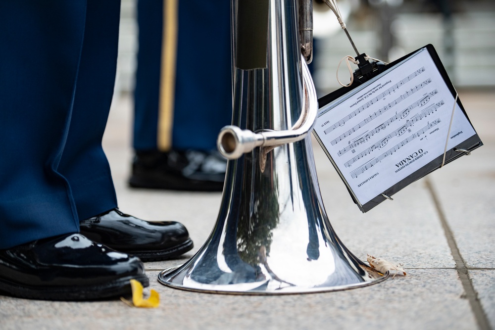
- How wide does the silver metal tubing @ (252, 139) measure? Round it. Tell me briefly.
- The silver metal tubing @ (252, 139) is roughly 2 centimeters across.
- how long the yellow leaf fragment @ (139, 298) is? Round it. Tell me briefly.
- The real-world length of the yellow leaf fragment @ (139, 298) comes to approximately 5 centimeters.
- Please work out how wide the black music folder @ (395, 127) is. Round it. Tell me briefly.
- In reality, the black music folder @ (395, 127) is 20 centimeters wide.
